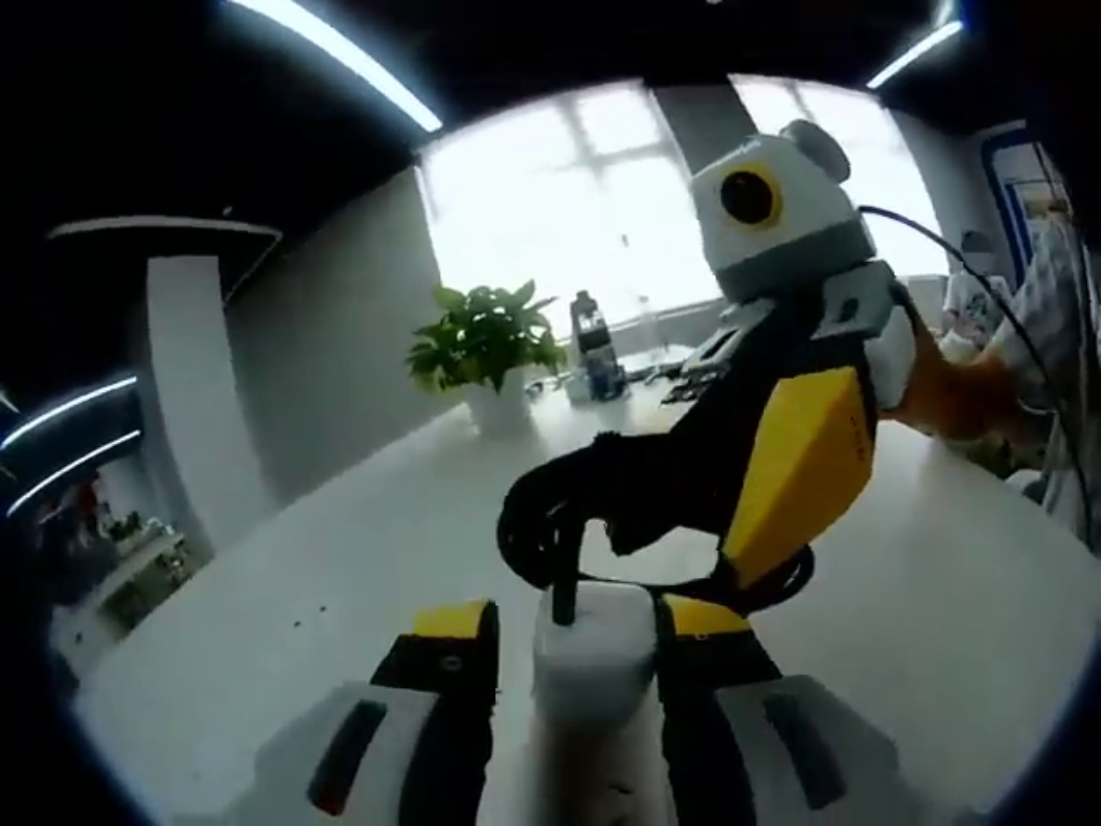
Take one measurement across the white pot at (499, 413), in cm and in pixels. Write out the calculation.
Actual span ~ 13.0 cm
Edge pixels: (472, 411), (527, 398)
Span in pixels = sqrt((527 - 472)**2 + (411 - 398)**2) = 57 px
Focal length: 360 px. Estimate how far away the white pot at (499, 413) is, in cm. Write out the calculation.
Depth = focal length * actual span / span in pixels = 360 * 13.0 / 57 = 82.1 cm
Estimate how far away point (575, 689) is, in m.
0.084
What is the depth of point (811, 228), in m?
0.095
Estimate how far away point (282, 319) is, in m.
2.201
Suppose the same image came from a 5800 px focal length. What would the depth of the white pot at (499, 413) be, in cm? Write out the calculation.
Depth = focal length * actual span / span in pixels = 5800 * 13.0 / 57 = 1322.8 cm
